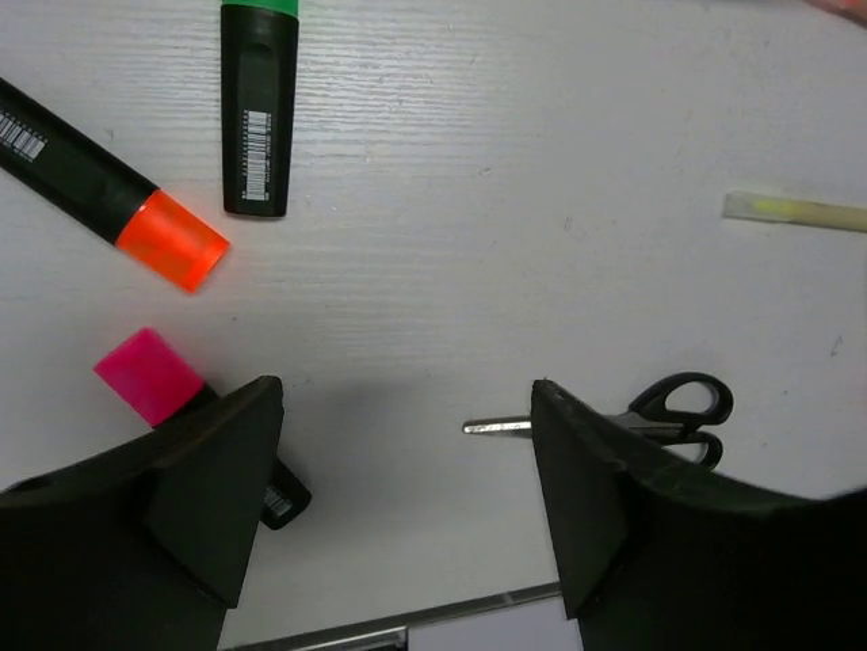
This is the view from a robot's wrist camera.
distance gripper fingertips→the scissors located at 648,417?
19.0 cm
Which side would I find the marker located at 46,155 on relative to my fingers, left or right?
left
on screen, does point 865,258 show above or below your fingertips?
above
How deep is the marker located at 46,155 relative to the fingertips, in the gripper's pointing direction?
7.8 cm
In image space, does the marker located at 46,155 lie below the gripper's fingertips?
no
